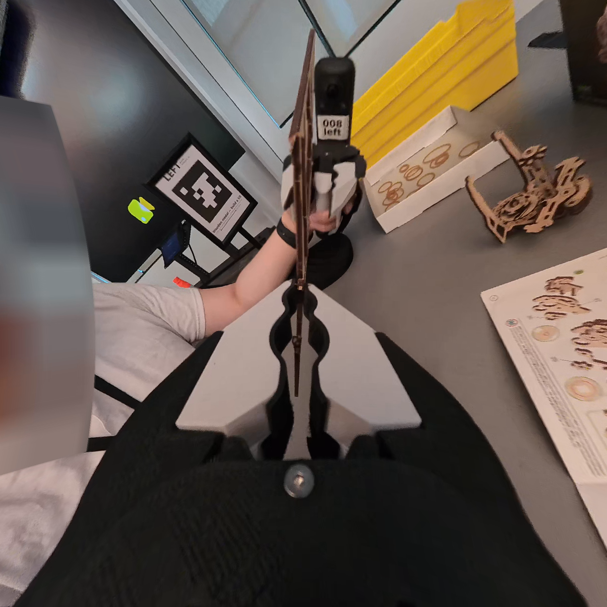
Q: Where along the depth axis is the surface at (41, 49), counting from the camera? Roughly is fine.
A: 113 cm
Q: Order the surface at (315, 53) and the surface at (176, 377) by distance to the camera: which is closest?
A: The surface at (176, 377)
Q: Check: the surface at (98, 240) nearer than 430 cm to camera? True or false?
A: True
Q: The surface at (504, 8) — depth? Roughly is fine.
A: 34 cm
